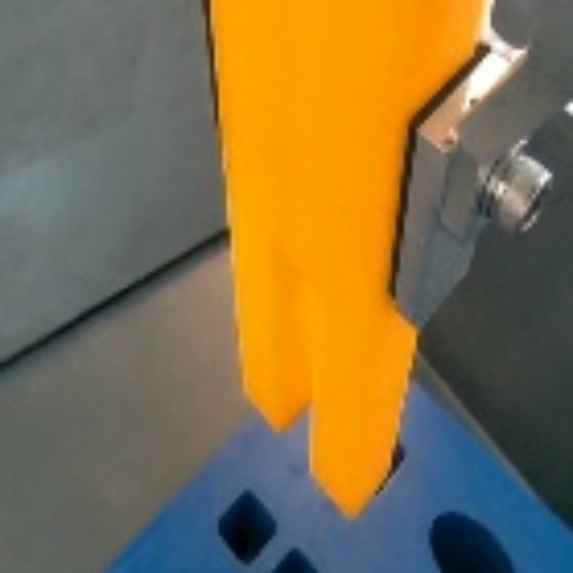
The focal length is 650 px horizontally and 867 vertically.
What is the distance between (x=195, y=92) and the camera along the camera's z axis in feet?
1.57

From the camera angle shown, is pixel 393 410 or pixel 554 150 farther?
pixel 554 150

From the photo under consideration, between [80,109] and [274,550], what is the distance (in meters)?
0.27

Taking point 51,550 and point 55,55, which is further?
point 55,55

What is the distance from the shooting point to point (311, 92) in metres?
0.13

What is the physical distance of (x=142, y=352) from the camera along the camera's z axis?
42.2 centimetres

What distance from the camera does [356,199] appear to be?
13.7cm

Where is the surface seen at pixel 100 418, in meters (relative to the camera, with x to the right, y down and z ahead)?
(-0.113, 0.061, 0.394)

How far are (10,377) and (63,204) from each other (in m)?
0.09

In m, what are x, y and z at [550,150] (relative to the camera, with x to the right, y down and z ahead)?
(0.141, -0.054, 0.340)

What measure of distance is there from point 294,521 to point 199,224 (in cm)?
21.4

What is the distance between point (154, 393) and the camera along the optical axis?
406 millimetres

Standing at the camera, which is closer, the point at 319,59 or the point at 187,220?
the point at 319,59

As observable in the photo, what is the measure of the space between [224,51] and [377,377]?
76 millimetres

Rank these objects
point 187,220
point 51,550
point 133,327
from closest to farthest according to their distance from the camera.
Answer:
1. point 51,550
2. point 133,327
3. point 187,220

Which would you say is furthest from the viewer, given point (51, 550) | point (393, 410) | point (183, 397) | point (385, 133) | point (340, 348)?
point (183, 397)

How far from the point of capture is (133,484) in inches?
14.67

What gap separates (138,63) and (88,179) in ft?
0.24

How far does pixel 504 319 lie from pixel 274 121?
271 mm

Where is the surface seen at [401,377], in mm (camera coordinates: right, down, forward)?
(33, 20, 184)

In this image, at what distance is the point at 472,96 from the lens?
11.6cm

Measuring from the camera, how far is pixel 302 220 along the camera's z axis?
0.16 m

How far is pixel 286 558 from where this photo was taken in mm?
303
